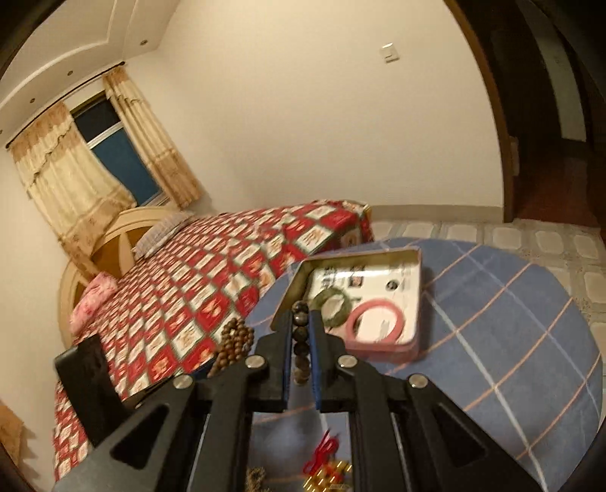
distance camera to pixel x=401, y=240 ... 39.2 centimeters
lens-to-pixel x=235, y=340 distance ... 20.7 centimeters
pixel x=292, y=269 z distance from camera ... 46.2 centimeters
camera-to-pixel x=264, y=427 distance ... 23.7 centimeters
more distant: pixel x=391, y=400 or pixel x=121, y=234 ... Pixel x=121, y=234
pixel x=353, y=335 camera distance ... 28.8 centimeters
